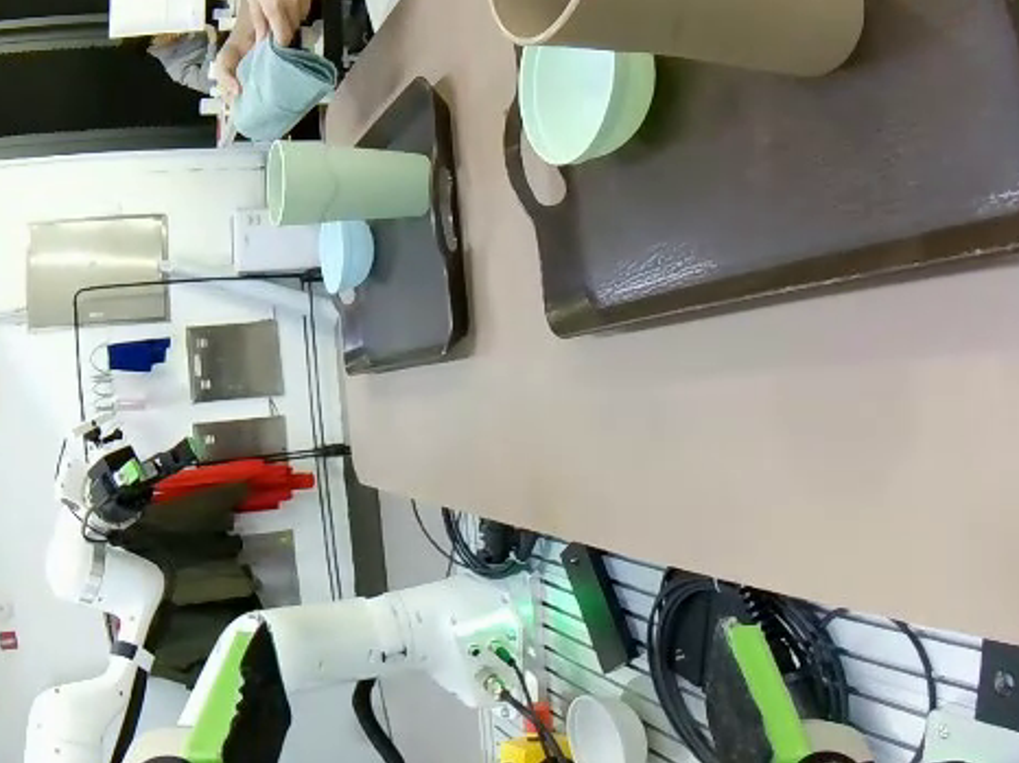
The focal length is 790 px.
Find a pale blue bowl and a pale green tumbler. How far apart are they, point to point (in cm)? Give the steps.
Pale blue bowl: at (346, 241), depth ≈ 92.3 cm
Pale green tumbler: at (322, 182), depth ≈ 72.4 cm
Gap across the image ≈ 1.7 cm
Depth gap = 92.3 - 72.4 = 19.9 cm
Distance = √(gap across the image² + depth gap²) = √(1.7² + 19.9²) = 20.0 cm
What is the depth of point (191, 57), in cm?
349.8
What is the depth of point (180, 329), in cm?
407.4
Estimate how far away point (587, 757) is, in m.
0.818
